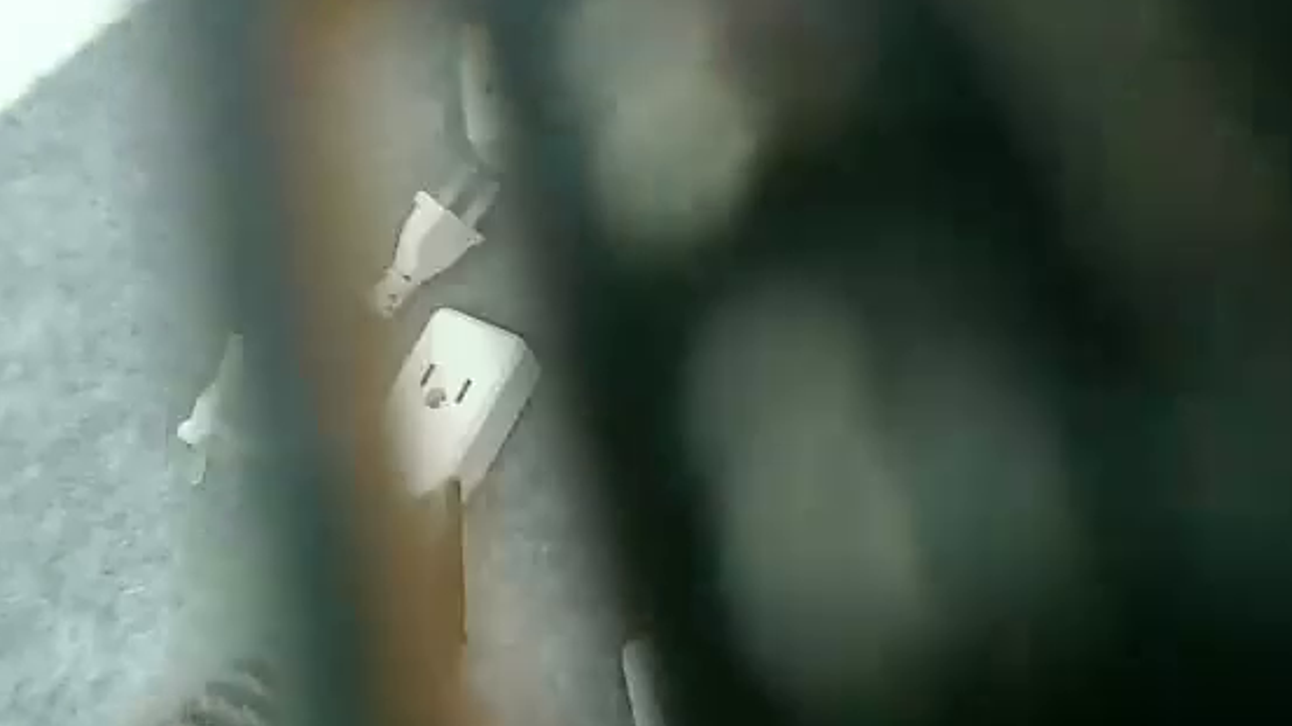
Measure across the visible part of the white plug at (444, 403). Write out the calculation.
Real size ≈ 3.4 cm
Edges: (396, 378), (505, 436)
Size in the image = √((505 - 396)² + (436 - 378)²) = 123 px
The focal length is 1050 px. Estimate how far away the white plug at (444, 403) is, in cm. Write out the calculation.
Depth = focal length × real size / size in the image = 1050 × 3.4 / 123 = 29.0 cm
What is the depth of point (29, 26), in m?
0.42
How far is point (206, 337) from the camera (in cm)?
34.0
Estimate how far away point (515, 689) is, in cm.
25.8
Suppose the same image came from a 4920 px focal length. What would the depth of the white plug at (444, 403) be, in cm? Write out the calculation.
Depth = focal length × real size / size in the image = 4920 × 3.4 / 123 = 136.0 cm
